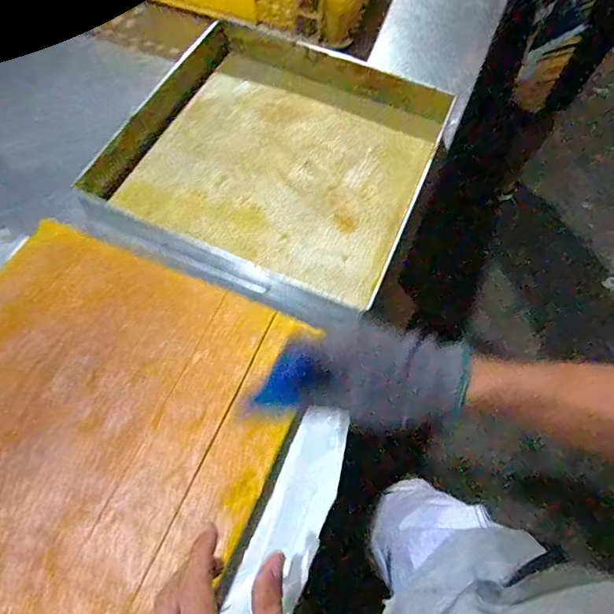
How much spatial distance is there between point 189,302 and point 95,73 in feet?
1.847

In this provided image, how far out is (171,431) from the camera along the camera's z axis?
523 millimetres

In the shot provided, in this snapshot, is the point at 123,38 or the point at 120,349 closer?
the point at 120,349

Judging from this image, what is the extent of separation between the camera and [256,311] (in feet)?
1.917

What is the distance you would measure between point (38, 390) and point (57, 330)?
78mm

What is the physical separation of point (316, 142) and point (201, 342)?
16.05 inches

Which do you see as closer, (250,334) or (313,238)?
(250,334)

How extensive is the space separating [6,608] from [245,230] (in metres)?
0.523

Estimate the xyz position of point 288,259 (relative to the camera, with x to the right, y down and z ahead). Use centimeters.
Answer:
(-2.8, -7.1, 67.3)

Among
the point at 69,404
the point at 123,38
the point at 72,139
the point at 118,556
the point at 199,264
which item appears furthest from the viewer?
the point at 123,38

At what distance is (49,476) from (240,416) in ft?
0.714

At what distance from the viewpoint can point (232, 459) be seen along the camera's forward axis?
0.511 metres

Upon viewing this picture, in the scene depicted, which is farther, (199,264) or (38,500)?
(199,264)

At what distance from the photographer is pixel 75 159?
2.479ft

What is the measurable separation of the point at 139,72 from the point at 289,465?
75.9 cm

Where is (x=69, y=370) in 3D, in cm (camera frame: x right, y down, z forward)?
(-29.3, 7.8, 55.3)

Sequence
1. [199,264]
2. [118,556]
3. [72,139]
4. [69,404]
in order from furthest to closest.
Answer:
[72,139] > [199,264] > [69,404] > [118,556]

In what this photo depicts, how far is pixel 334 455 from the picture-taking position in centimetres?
53.9

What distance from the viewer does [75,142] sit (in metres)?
0.775

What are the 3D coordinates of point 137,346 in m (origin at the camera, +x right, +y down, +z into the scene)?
(-0.215, 0.050, 0.569)

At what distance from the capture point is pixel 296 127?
0.775 metres

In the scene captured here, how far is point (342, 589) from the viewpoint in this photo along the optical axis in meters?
0.495

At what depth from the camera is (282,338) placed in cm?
57.0
